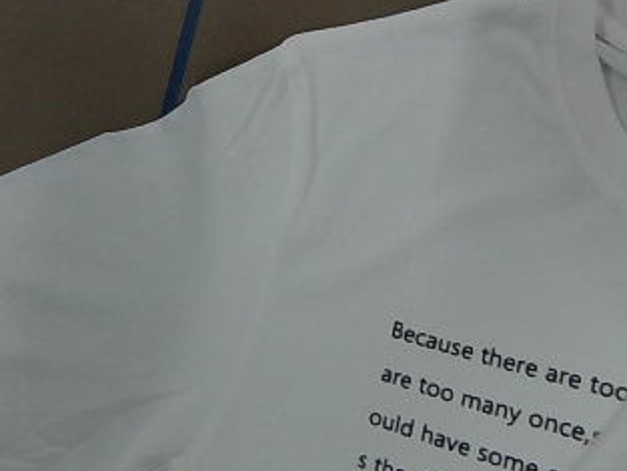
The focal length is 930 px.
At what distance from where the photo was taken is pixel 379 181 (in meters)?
0.460

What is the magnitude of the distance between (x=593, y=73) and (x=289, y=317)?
0.193 m

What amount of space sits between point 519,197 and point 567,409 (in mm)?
98

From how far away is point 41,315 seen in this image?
1.815 feet

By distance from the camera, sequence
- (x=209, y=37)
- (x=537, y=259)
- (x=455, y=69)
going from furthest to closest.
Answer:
(x=209, y=37) > (x=455, y=69) > (x=537, y=259)

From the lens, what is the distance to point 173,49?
0.530m

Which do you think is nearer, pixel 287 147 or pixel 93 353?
pixel 287 147

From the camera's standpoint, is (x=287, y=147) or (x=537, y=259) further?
(x=287, y=147)

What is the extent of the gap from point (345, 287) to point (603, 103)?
0.154 m

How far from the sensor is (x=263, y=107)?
0.496m

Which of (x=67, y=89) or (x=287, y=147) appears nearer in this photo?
(x=287, y=147)

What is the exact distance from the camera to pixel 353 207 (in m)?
0.465

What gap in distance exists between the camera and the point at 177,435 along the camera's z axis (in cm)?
49.9

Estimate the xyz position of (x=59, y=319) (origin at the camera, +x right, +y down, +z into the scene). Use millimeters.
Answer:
(-142, 47, 547)

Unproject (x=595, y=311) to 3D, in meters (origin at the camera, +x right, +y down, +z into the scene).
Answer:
(0.124, 0.034, 0.401)

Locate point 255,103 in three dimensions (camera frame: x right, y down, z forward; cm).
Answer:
(-3.1, -7.1, 49.9)

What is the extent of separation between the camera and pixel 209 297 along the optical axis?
19.69 inches

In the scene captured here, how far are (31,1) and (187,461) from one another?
298mm

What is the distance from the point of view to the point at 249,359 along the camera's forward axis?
0.484m

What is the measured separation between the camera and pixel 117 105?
54.5 cm

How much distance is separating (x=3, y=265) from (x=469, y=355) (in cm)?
29.3

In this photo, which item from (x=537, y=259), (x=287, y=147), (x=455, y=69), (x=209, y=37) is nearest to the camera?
(x=537, y=259)

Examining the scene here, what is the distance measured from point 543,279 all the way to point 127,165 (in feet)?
0.816
